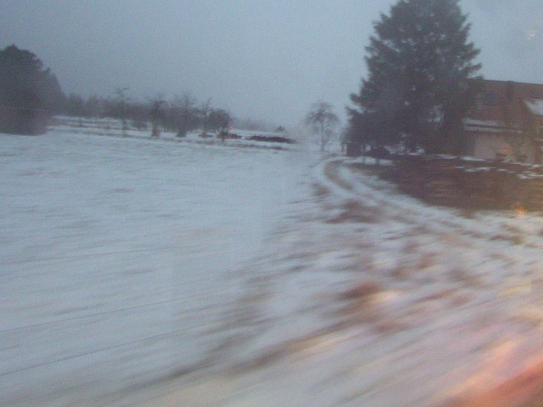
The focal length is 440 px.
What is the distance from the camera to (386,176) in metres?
25.2

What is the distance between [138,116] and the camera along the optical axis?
6565cm

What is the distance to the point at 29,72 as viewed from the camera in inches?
2574

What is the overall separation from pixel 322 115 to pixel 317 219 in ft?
170

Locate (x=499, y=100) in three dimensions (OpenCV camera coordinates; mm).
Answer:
(20296, -8812, 36900)

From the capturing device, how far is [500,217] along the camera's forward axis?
14442 millimetres

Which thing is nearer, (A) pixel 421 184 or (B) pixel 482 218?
(B) pixel 482 218

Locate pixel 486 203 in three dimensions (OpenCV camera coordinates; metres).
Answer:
(8.52, 0.01, 16.65)

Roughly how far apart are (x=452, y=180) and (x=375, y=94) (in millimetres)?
19652

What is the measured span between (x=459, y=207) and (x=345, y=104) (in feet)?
76.1

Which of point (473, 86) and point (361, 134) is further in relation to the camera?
point (361, 134)

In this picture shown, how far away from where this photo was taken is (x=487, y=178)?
16.4 m

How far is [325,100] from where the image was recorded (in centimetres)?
6066

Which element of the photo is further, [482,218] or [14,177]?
[14,177]

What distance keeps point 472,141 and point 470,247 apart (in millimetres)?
30207

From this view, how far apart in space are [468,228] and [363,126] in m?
28.0

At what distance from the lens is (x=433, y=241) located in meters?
9.68

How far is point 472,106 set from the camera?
36434mm

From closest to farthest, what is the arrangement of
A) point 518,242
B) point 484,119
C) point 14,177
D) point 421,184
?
1. point 518,242
2. point 14,177
3. point 421,184
4. point 484,119

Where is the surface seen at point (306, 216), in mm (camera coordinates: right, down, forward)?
(910, 318, 11156)

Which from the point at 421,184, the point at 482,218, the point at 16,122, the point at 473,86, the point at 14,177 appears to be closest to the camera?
the point at 482,218

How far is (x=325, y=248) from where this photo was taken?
8503mm

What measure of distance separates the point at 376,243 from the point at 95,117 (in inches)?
2410
